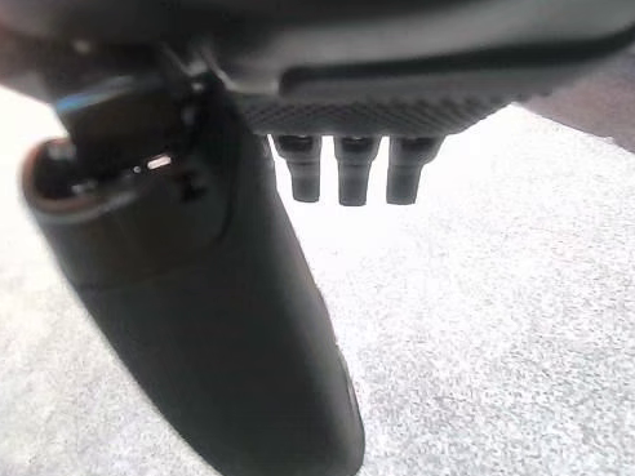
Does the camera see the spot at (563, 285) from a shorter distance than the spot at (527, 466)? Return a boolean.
false

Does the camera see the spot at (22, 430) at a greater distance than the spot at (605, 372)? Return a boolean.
true

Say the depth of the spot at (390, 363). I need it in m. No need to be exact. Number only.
0.45

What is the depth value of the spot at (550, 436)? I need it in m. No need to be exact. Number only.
0.35

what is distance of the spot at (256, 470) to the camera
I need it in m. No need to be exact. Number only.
0.08

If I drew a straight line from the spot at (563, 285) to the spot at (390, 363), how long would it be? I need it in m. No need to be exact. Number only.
0.21

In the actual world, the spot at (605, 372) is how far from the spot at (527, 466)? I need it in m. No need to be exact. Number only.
0.12

